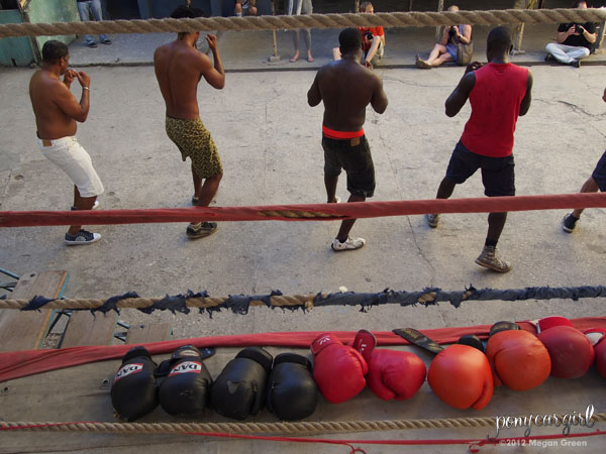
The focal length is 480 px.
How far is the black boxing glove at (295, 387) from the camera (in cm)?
201.4
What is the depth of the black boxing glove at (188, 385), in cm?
199.6
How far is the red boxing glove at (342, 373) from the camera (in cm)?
207.2
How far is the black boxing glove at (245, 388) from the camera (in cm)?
201.6
